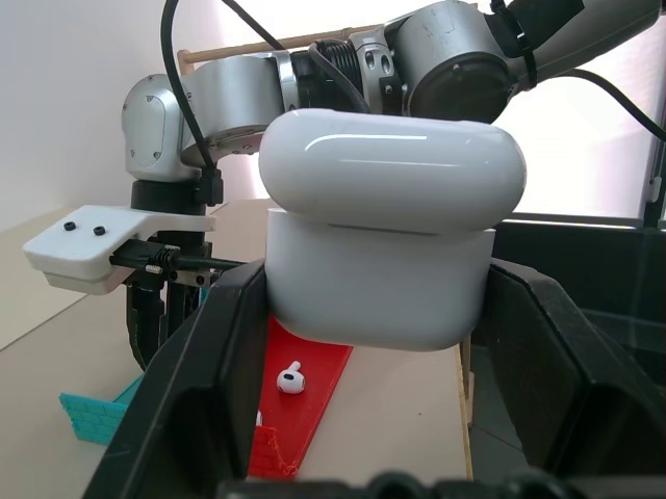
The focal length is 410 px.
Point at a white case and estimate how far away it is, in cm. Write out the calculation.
Position in the image: (385, 234)
Opposite edges: (376, 346), (396, 116)
Span in the image = √((396 − 376)² + (346 − 116)²) = 231 px
Actual span ≈ 4.9 cm
Distance = focal length × actual span ÷ span in the image = 410 × 4.9 ÷ 231 = 8.7 cm
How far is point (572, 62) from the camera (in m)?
0.25
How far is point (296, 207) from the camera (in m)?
0.08
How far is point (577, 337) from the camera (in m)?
0.06
